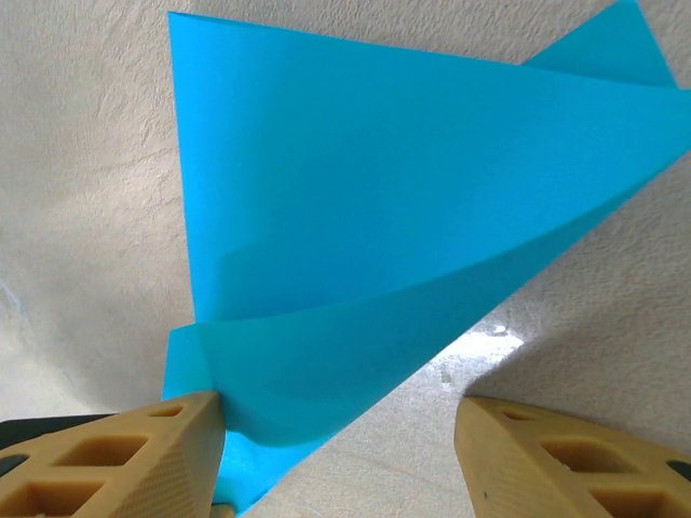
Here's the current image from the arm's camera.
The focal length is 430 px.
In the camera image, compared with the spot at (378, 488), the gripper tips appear higher.
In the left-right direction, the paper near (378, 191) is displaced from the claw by 0.006 meters right.
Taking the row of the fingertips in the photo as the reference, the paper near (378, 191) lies above it.
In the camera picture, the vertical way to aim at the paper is up.
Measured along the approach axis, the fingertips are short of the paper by 0.007 meters.
